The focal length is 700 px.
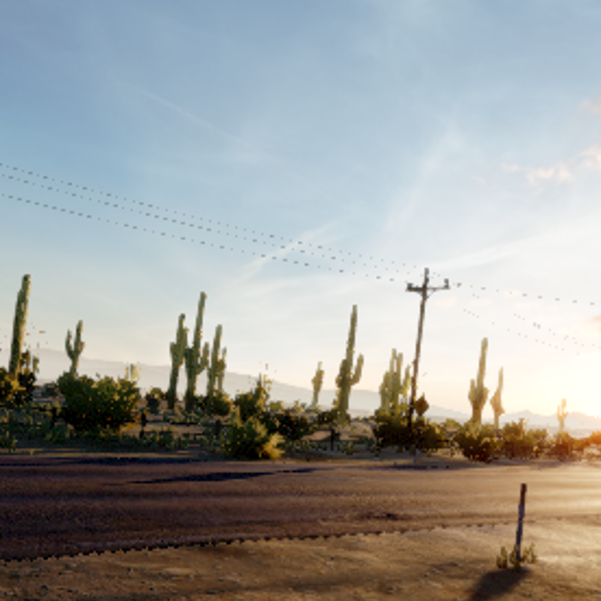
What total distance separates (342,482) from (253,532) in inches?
287

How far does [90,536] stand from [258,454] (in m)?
12.3

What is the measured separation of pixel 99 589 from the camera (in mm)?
6021

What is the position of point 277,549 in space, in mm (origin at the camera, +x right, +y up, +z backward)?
(-261, -3145, -8269)

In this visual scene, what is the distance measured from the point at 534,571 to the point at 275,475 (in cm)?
838

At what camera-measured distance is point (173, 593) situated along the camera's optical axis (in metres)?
6.07

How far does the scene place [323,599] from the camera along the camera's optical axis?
6.37 metres

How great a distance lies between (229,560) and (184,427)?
24107 mm

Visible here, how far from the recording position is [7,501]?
9.53m

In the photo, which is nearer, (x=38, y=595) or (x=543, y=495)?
(x=38, y=595)

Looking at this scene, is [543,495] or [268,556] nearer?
[268,556]

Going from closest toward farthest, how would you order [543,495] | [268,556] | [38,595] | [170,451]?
[38,595] → [268,556] → [543,495] → [170,451]

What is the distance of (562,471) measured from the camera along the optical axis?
2887 cm

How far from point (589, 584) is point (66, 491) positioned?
7.77 meters

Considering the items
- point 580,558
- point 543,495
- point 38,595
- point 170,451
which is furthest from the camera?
point 170,451

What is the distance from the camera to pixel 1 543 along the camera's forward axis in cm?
716

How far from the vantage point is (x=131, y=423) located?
21.5 metres

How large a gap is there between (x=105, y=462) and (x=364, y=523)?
7253mm

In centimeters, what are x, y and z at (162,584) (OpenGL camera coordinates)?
(-128, -273, -637)

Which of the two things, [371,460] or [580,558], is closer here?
[580,558]

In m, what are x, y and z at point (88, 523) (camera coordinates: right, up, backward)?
(-2.57, -2.84, -8.54)

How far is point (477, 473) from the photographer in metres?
22.7

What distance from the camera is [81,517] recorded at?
29.1 ft
